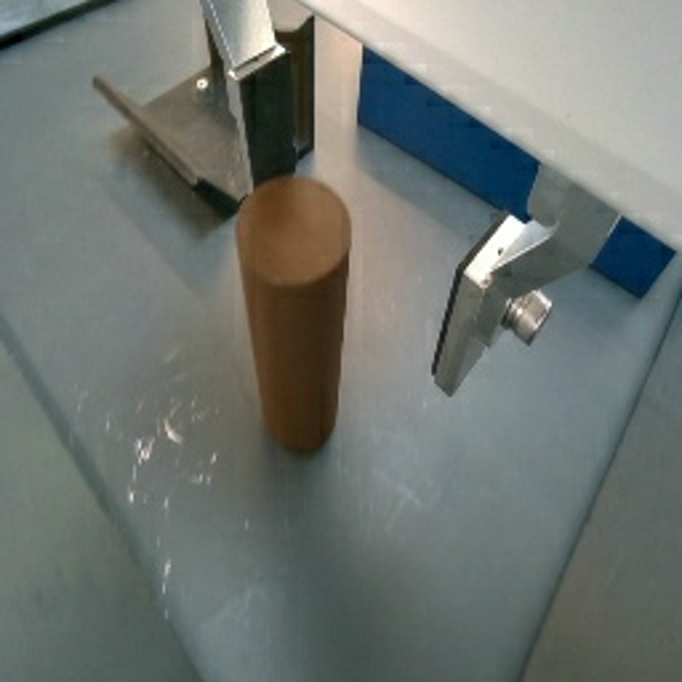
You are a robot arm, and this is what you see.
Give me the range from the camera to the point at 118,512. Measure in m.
Approximately 0.199 m

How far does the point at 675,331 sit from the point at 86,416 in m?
Approximately 0.339 m

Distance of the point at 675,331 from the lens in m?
Approximately 0.246 m

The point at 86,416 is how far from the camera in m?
Approximately 0.220 m

